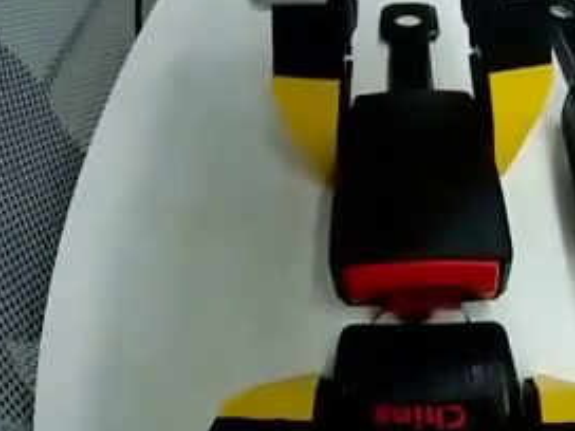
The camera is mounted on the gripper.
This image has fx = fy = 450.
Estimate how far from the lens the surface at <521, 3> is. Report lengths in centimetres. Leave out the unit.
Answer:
9.7
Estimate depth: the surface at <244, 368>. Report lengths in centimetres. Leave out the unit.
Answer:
14.0
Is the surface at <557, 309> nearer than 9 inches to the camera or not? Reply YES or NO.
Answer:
YES.
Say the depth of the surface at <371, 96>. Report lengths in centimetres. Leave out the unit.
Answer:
14.8
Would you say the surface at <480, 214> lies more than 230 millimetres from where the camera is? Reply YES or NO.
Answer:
NO.
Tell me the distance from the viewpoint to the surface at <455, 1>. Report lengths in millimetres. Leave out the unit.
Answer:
208
